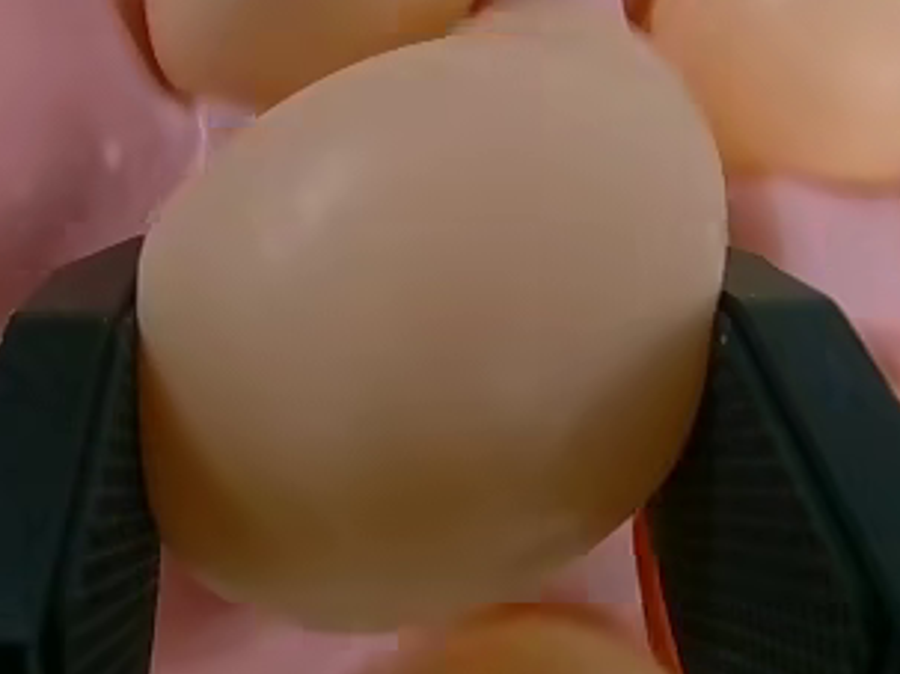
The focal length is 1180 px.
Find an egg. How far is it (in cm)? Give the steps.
Position in the image: (438, 325)
Endpoints: (152, 365), (721, 276)
Size in the image = √((721 - 152)² + (365 - 276)²) = 576 px
Physical size ≈ 3.8 cm
Distance = focal length · physical size / size in the image = 1180 · 3.8 / 576 = 7.8 cm
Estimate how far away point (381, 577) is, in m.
0.076
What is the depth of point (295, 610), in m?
0.079
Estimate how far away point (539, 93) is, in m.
0.078
